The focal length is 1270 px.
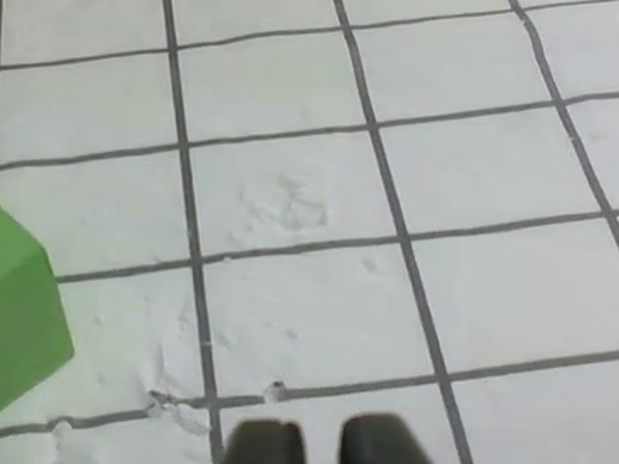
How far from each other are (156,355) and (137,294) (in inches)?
0.72

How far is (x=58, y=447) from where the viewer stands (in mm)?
253

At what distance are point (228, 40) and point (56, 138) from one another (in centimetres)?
5.7

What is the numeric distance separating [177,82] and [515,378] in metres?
0.124

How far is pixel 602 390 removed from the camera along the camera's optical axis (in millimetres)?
261

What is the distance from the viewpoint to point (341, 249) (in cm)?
28.9

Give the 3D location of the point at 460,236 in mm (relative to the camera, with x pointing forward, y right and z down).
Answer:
(291, 34, 1)

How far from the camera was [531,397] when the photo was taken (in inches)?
10.25

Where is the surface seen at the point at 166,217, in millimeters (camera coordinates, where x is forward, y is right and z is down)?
(298, -34, -3)

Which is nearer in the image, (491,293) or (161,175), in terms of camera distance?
(491,293)

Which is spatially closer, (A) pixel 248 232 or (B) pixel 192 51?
(A) pixel 248 232

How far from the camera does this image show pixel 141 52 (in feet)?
1.122

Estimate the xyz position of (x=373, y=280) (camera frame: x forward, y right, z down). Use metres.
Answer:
(0.283, 0.014, 0.011)

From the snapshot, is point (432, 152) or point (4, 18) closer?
point (432, 152)

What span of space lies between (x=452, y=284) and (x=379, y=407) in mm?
37

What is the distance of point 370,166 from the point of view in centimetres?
30.9

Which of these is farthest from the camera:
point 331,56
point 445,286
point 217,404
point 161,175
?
point 331,56

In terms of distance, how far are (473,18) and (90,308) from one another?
13.8cm

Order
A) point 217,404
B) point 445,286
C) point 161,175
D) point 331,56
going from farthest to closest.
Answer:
point 331,56
point 161,175
point 445,286
point 217,404

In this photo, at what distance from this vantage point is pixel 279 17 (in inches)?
13.85

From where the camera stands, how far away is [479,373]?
265 millimetres

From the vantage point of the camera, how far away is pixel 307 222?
11.66 inches

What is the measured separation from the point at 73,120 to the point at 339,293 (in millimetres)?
90
